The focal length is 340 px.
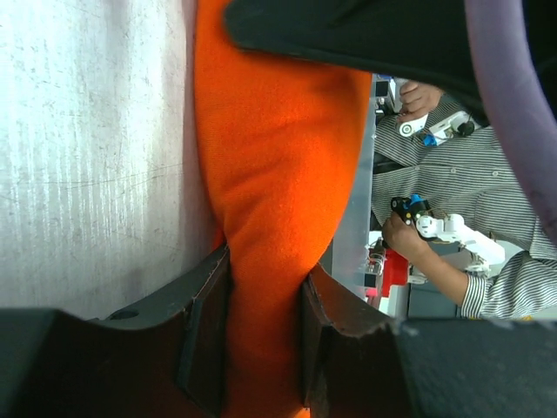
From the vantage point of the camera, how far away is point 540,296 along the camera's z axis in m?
0.769

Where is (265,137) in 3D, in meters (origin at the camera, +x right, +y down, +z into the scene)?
(-0.004, -0.025, 0.112)

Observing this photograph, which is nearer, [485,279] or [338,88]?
[338,88]

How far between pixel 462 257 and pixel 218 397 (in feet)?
3.012

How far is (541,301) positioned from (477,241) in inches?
7.42

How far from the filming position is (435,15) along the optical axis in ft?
0.299

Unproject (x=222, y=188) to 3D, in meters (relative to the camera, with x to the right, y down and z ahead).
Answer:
(-0.019, -0.009, 0.121)

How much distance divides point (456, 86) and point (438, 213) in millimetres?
869

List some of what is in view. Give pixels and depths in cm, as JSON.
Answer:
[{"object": "orange-red t-shirt", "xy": [270, 175], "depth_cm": 11.2}]

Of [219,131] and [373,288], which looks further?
[373,288]

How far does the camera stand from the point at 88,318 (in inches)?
3.58

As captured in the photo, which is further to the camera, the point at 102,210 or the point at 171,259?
the point at 171,259

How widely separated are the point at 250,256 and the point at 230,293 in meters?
0.017

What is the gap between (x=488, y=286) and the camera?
0.830 metres

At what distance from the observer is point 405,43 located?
0.095m

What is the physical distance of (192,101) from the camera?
0.418 feet

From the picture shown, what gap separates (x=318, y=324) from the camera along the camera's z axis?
0.067 m

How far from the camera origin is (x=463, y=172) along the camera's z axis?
0.834 metres
